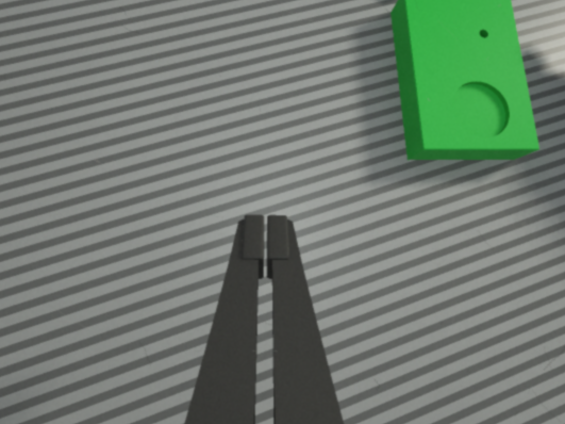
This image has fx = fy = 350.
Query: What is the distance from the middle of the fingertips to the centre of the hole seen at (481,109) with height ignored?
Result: 13.9 centimetres
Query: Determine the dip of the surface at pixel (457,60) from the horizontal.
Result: 0 degrees
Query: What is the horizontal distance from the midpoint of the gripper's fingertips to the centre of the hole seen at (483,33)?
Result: 17.2 centimetres
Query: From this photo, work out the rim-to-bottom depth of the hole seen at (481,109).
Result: 0.3 centimetres
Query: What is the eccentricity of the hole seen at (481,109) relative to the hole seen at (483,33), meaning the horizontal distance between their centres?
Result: 4.7 centimetres
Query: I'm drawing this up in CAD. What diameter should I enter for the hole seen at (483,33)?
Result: 0.6 centimetres
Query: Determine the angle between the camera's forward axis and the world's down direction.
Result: 12 degrees
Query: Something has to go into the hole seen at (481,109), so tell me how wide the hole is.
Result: 3.3 centimetres
